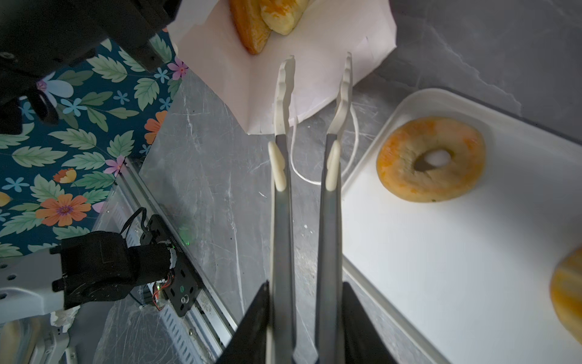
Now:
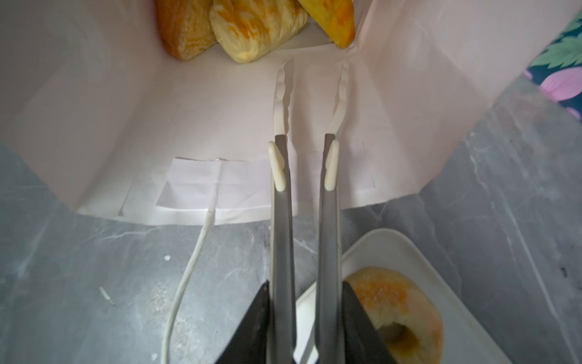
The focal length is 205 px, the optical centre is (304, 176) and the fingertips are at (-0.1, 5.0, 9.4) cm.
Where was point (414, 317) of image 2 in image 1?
[444, 135]
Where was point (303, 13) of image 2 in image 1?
out of view
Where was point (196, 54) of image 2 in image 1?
[263, 45]
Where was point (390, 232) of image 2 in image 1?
[423, 91]
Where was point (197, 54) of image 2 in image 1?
[264, 45]
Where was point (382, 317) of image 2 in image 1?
[415, 145]
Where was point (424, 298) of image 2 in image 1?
[455, 121]
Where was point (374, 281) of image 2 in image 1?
[406, 126]
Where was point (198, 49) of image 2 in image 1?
[263, 41]
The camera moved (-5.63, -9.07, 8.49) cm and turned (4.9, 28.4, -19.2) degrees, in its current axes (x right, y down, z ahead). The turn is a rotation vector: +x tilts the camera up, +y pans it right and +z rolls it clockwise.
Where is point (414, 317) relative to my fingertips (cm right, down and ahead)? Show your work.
In image 1: (444, 135)
Lens distortion: small, but non-square pixels can throw off triangulation
Depth ~ 15.7 cm
Right of the camera ~ 8.4 cm
Down from the camera ~ 10.2 cm
Offset = (right, down, depth) - fingertips = (8.4, 10.2, 15.7) - (-0.1, 5.0, 9.4) = (8.5, 5.2, 6.3) cm
Would closing now pinch that exact spot? no
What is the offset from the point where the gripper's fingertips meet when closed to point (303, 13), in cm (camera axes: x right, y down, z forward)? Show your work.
In image 1: out of view, so can't triangulate
Depth ~ 20.9 cm
Right of the camera ~ -0.2 cm
Down from the camera ~ -15.6 cm
Offset = (right, down, depth) - fingertips = (-0.2, -15.6, 20.9) - (-0.1, 5.0, 9.4) = (-0.1, -20.6, 11.5) cm
Would closing now pinch that exact spot? no
